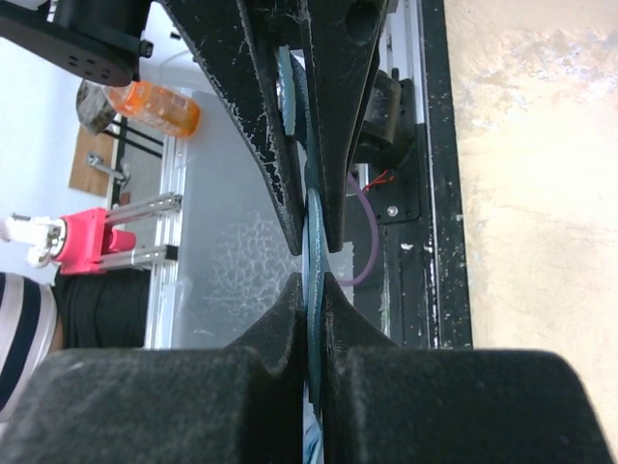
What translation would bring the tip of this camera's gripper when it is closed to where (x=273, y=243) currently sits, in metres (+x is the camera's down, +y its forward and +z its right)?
(-0.006, 0.464, -0.066)

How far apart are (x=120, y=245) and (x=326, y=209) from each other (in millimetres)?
880

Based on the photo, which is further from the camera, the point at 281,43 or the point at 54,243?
the point at 54,243

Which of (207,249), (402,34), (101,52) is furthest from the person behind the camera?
(207,249)

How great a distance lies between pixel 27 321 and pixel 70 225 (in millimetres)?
268

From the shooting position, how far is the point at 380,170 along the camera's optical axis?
1.679 feet

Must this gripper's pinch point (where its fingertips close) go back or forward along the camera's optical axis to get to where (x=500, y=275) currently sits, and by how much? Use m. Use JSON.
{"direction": "forward", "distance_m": 0.269}

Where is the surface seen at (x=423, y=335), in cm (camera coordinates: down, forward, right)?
(11.8, 45.4, 13.0)

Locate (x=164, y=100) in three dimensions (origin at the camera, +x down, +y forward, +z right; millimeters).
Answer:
(-259, 713, -286)

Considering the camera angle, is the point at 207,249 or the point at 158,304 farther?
the point at 158,304

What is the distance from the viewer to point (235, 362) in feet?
0.11

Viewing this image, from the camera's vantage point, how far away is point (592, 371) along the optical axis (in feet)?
1.17

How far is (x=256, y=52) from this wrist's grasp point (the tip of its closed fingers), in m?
0.09

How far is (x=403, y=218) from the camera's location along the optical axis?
0.49 m

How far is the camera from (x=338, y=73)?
3.81 inches

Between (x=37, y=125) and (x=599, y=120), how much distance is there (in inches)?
109.59

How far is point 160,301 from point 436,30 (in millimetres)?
682

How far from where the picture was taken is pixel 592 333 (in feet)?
1.19

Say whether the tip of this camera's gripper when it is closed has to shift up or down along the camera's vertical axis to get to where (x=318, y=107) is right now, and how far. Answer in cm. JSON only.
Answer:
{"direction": "up", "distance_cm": 5.1}

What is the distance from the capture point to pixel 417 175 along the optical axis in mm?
490

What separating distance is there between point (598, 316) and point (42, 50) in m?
0.54

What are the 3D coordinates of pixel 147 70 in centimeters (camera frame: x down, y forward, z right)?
(-14.2, 31.9, -14.3)

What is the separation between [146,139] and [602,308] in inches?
77.53

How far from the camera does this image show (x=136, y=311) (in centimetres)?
89.9

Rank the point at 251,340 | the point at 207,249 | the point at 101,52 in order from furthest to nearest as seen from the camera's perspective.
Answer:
the point at 207,249, the point at 101,52, the point at 251,340

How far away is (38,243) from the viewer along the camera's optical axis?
84.1 centimetres

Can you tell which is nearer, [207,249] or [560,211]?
[560,211]
